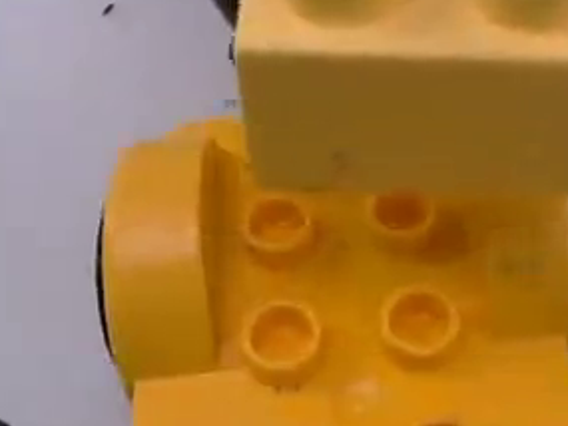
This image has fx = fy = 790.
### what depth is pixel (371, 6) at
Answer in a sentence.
The distance between the lens and pixel (371, 6) is 0.064 meters.

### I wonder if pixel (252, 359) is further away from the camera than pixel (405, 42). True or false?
true

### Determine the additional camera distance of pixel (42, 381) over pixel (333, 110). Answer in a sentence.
From the viewpoint, pixel (42, 381) is farther than pixel (333, 110) by approximately 0.051 meters.

